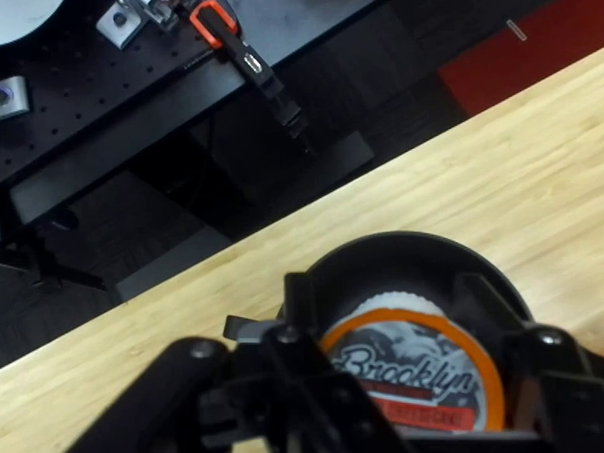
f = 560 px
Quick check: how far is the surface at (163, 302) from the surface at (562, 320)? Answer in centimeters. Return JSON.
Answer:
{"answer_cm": 25}
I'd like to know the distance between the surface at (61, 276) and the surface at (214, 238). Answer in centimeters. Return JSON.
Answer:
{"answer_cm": 69}
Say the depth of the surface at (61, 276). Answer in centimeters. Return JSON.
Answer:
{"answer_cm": 61}
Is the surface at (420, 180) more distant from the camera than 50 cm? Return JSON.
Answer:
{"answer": false}
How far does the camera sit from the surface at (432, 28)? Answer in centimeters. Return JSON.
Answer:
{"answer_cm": 132}
